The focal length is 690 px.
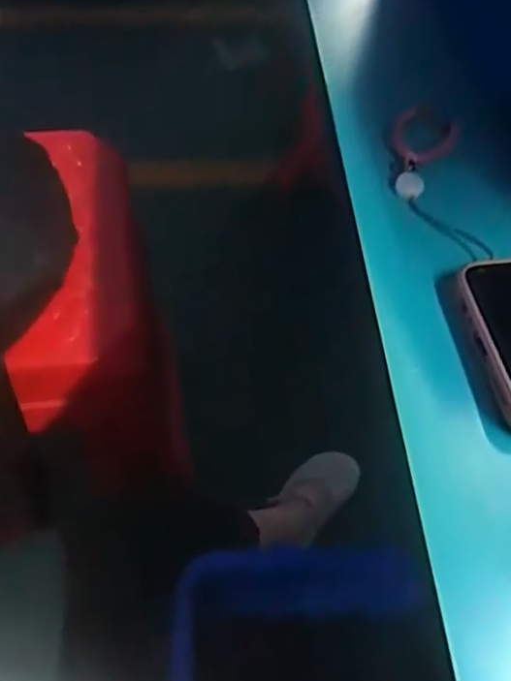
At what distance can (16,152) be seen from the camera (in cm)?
61.3

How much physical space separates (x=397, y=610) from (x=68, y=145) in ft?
1.98

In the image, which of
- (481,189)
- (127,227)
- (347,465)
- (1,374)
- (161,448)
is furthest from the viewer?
(347,465)

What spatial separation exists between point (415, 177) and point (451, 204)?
2.3 centimetres

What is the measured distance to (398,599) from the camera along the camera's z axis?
73.9 cm

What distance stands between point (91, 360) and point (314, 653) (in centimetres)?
40.5

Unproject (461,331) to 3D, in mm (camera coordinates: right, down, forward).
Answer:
(85, -3, 290)

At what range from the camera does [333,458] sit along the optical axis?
1036 millimetres

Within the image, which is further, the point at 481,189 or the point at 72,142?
the point at 72,142

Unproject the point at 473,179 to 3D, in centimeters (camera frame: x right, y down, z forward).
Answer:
(11.0, -8.0, 35.9)

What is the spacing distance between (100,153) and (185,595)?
0.45 meters

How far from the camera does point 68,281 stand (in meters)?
0.59

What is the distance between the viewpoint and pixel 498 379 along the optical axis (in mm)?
270

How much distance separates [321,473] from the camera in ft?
3.35

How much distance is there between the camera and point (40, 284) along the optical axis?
0.56 m

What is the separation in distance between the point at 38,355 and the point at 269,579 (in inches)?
11.88

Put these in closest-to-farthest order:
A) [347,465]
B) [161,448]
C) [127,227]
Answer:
1. [127,227]
2. [161,448]
3. [347,465]

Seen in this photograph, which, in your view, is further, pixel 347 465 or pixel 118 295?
pixel 347 465

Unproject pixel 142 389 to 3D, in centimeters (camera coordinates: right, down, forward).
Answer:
(-11.7, 5.1, 70.6)

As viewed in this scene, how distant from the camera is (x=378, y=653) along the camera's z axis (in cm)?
71.3

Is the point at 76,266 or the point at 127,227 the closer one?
the point at 76,266

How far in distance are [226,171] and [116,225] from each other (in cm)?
83.8

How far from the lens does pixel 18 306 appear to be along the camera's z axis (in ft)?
1.80
